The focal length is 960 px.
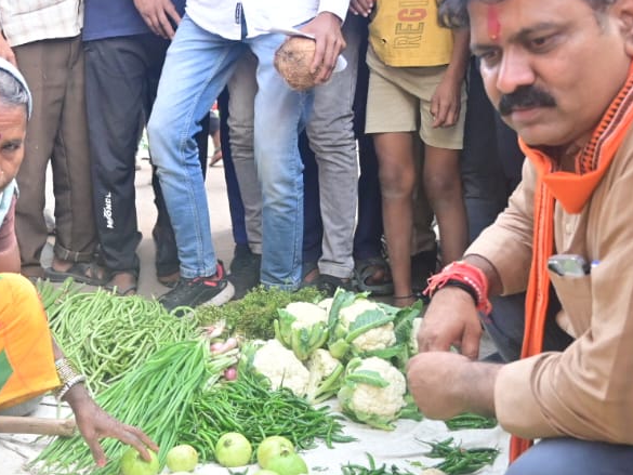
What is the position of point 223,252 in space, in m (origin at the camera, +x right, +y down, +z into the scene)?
(-0.52, 0.08, 5.27)

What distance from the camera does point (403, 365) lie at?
339cm

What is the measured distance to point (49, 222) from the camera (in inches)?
246

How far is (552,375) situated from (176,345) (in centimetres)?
168

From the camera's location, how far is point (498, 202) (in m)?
3.92

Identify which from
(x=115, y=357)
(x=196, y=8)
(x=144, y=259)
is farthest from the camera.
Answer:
(x=144, y=259)

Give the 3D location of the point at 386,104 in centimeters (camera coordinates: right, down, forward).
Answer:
(29, -56, 411)

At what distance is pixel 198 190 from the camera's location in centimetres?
419

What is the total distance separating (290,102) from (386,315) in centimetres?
109

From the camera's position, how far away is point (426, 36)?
3.96 metres

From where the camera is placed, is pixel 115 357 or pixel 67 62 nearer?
pixel 115 357

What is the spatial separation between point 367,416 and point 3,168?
1.40 m

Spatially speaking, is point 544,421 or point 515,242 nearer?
point 544,421

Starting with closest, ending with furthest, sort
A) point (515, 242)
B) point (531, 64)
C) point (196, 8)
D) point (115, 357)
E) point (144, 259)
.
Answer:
point (531, 64), point (515, 242), point (115, 357), point (196, 8), point (144, 259)

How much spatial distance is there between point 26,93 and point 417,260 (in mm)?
2269

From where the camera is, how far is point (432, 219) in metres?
4.48

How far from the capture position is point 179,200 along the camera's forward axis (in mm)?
4161

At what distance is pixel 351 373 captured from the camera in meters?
3.17

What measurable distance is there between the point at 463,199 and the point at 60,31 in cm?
190

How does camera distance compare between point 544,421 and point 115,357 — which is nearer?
point 544,421

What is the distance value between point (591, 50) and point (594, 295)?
45cm

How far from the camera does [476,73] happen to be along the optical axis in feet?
12.6

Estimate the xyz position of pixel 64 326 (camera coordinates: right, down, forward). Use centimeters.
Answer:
(-94, 33, 351)
